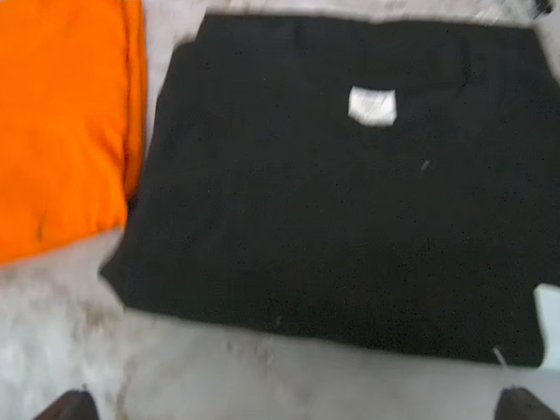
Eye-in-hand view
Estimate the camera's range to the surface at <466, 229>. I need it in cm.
roughly 22.2 centimeters
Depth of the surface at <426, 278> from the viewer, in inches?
roughly 8.2 inches
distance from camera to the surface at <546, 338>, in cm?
roughly 19.7 centimeters
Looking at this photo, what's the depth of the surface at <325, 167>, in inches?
roughly 9.6 inches
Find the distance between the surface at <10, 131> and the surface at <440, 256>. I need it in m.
roughly 0.263 meters
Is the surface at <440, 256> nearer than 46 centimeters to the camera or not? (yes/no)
yes
